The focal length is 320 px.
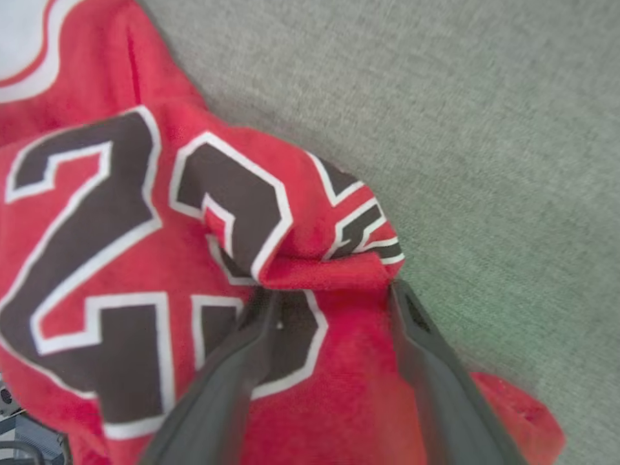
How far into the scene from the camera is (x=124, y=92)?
0.118m

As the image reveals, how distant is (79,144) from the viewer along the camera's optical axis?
78 mm

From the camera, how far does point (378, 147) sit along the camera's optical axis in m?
0.109

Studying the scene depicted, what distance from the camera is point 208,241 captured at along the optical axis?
0.280 feet

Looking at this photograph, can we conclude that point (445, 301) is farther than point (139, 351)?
Yes

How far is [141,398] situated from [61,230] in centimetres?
3.9

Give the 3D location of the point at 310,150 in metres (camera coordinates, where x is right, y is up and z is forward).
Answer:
(0.000, 0.029, 0.114)

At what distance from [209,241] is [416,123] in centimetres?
7.6

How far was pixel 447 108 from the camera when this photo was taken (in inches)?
4.04

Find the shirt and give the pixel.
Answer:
(80,258)

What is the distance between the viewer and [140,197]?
0.250ft

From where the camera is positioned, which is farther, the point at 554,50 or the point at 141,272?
the point at 554,50

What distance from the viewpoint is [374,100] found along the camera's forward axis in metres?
0.107

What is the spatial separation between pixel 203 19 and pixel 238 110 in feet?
0.121

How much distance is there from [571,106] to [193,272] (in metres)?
0.124

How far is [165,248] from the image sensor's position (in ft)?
0.248

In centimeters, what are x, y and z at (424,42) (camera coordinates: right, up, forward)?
(3.8, 6.3, 10.3)

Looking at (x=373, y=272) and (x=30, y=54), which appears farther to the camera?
(x=30, y=54)
